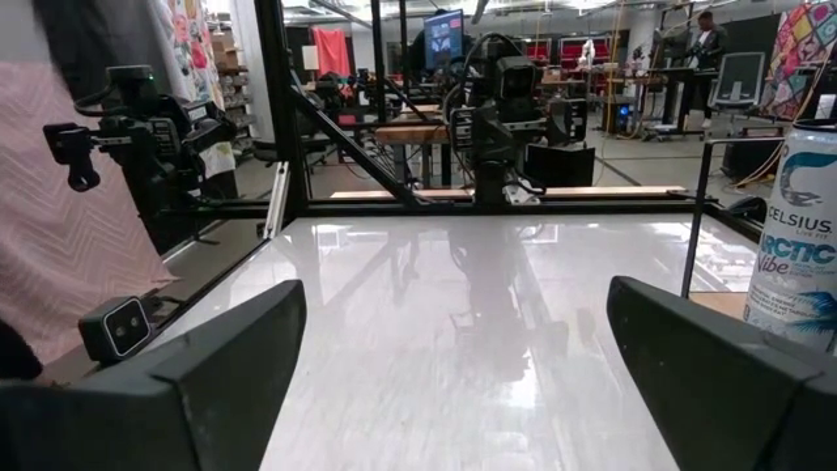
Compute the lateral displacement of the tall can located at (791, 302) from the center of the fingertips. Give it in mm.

245 mm right

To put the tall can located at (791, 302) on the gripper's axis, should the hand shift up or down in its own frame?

down

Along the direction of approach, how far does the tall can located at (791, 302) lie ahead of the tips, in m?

around 0.160 m

